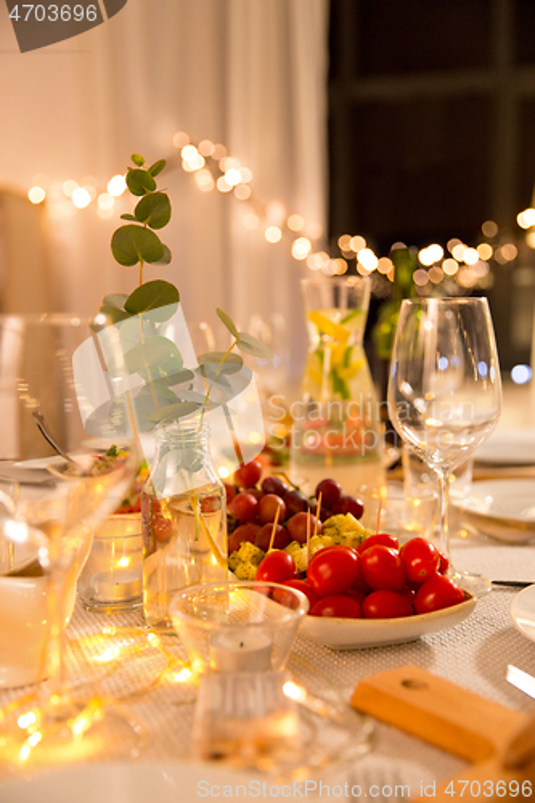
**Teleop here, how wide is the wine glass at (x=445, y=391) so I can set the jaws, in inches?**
3.4 inches, roughly.

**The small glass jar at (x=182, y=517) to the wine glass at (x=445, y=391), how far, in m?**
Just about 0.226 metres.

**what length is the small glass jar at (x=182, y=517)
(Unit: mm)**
Around 146 millimetres, longest side.

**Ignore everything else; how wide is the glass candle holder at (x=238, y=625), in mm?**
Probably around 75 millimetres.

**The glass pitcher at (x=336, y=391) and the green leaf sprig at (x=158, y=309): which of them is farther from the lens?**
the glass pitcher

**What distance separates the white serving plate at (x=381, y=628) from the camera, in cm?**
About 69.9 centimetres.

